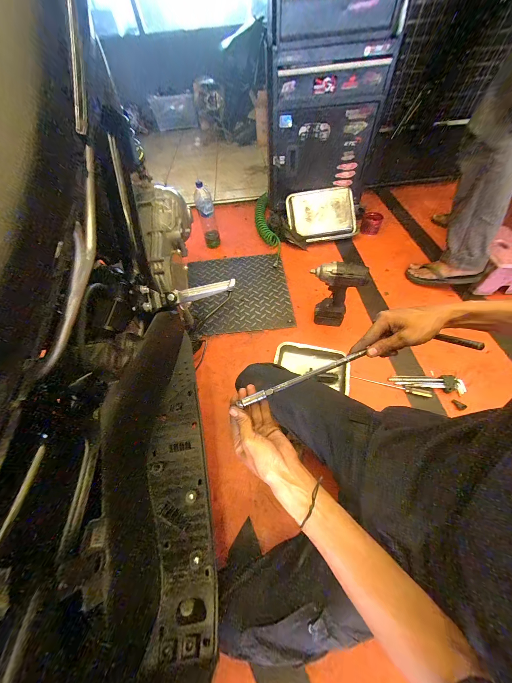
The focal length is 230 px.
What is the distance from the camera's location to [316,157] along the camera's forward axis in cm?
111.5

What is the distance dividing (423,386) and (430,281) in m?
0.525

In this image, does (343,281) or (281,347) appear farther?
(281,347)

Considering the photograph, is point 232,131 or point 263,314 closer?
point 263,314

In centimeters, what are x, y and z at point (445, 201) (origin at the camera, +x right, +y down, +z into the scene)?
(134.0, -98.8, 163.6)

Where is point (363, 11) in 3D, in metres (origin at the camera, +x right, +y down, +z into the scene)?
(0.383, -1.179, 0.826)

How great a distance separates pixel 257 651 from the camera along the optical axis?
0.381 m

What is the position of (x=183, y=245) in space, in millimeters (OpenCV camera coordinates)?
(-205, -272, 658)

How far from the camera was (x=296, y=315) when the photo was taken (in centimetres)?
96.8

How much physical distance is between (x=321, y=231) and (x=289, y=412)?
102.6cm

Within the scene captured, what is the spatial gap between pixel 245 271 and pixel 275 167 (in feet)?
1.803

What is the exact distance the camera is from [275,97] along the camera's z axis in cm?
93.0

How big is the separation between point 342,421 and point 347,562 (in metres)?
0.237

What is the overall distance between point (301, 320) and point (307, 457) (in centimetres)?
60.2

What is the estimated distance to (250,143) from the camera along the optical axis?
2.143 meters

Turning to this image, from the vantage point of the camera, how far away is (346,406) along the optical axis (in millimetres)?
486

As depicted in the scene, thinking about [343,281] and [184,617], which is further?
[343,281]

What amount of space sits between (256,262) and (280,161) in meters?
0.498

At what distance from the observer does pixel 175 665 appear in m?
0.339

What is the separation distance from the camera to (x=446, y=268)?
3.256ft

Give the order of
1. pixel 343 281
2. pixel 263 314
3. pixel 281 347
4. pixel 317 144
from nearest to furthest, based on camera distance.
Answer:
pixel 343 281
pixel 281 347
pixel 263 314
pixel 317 144

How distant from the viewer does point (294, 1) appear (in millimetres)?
746

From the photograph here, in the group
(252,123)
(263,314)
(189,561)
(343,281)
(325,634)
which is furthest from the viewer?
(252,123)
